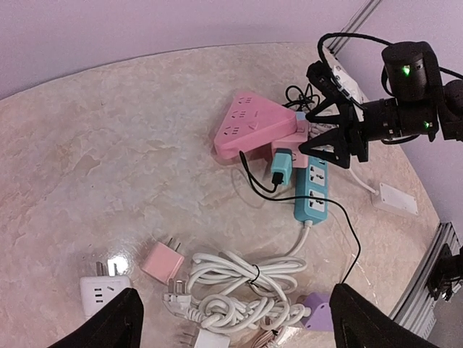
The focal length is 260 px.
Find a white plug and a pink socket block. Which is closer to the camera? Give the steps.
White plug: at (98, 289), depth ≈ 22.6 cm
Pink socket block: at (256, 121), depth ≈ 38.9 cm
Compare the depths: 22.6 < 38.9
Closer to the camera: white plug
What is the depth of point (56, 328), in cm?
22.6
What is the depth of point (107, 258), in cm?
29.2
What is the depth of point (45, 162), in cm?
30.6
